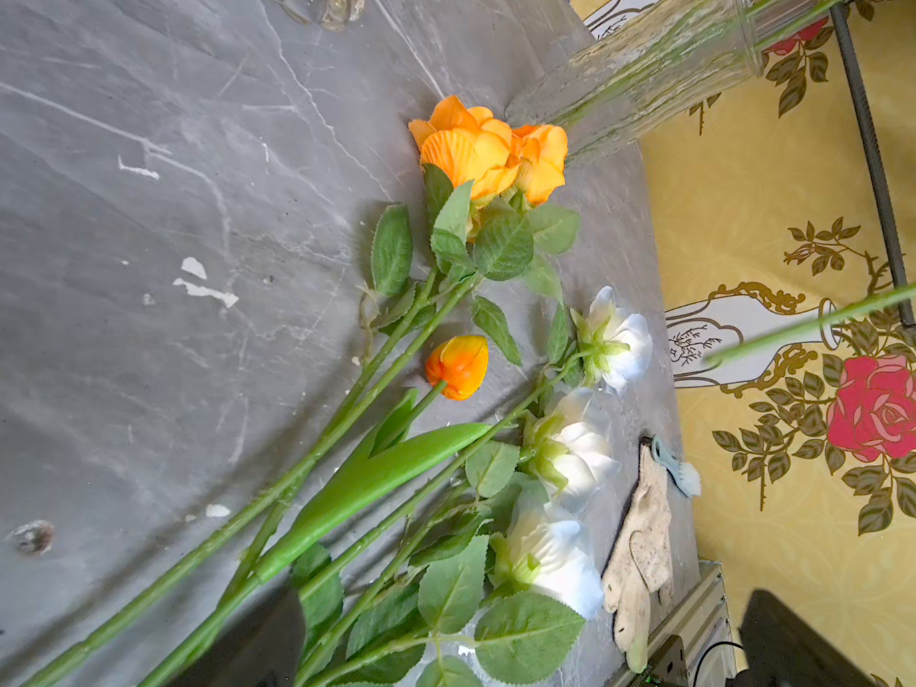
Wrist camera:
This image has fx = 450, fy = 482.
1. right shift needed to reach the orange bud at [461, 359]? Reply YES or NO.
NO
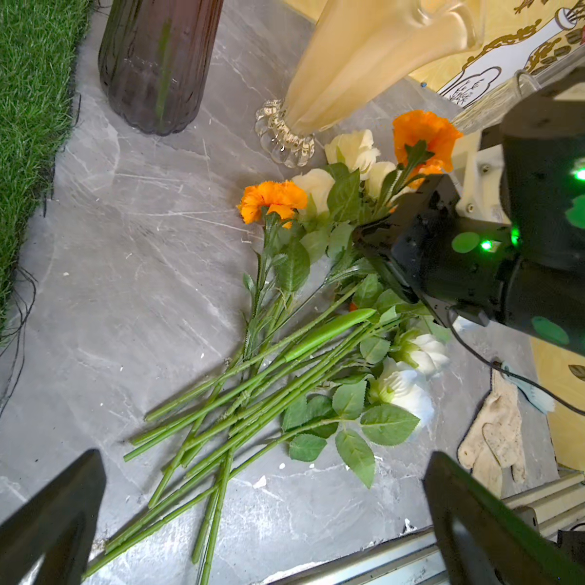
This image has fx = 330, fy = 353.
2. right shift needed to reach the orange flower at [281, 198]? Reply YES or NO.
YES
